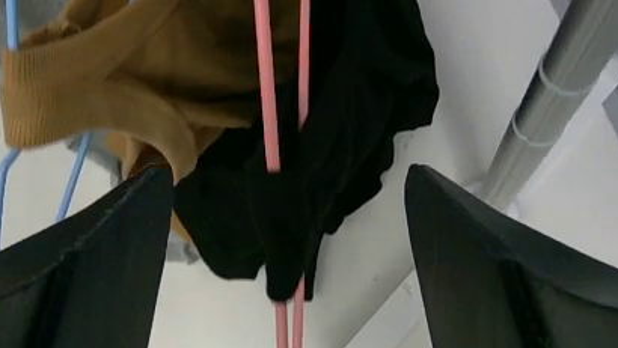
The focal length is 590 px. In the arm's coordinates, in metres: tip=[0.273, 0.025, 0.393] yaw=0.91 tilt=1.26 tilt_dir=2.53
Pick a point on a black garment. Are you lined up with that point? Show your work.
Black garment: pixel (389, 88)
Spot straight below the gripper: (372, 294)
Offset right in the image ≈ 0.026 m
Offset up in the image ≈ 0.137 m
Image right, in the arm's axes = (cos(yaw), sin(yaw)) = (cos(0.91), sin(0.91)) = (0.614, 0.790)
Image up, in the arm's axes = (-sin(yaw), cos(yaw)) = (-0.790, 0.614)
Move = offset right × image right + offset up × image up = 0.026 × (0.614, 0.790) + 0.137 × (-0.790, 0.614) = (-0.092, 0.105) m
New position = tip + move = (0.273, 0.025) + (-0.092, 0.105) = (0.181, 0.130) m
Distance to move = √((-0.092)² + 0.105²) = 0.140 m
Lined up (within 0.02 m)? 0.140 ≥ 0.02, so no
